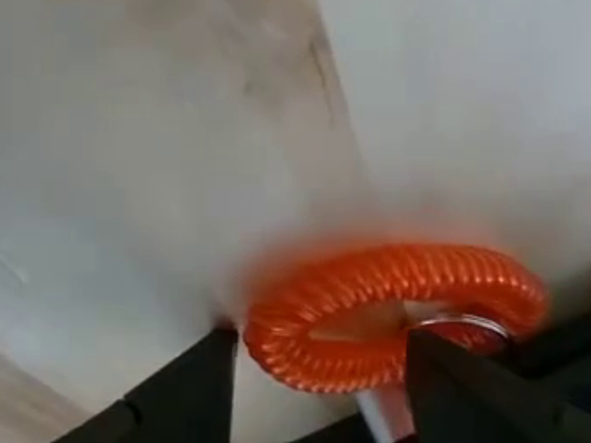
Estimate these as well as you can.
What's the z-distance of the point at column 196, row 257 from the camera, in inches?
approximately 3.4 inches
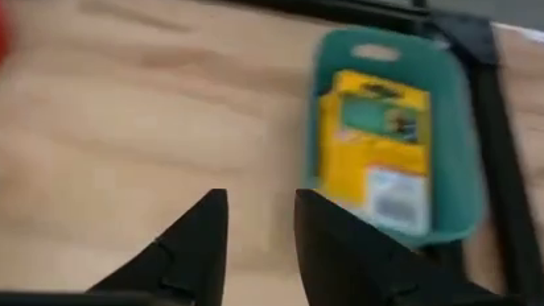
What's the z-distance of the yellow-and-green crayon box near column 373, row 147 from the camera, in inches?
approximately 12.1 inches
